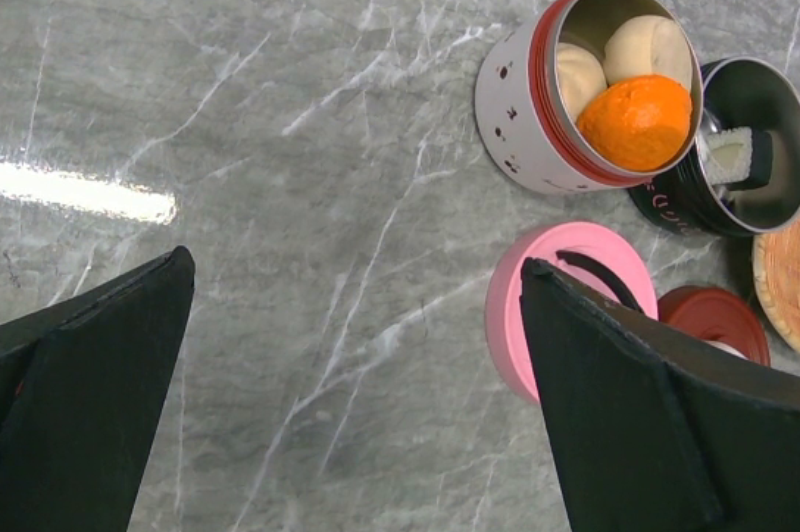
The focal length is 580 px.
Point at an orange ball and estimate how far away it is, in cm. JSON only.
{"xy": [636, 122], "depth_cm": 29.6}
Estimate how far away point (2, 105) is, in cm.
27.0
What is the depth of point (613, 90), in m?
0.30
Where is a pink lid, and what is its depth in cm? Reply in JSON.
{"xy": [593, 240], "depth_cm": 36.9}
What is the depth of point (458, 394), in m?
0.34
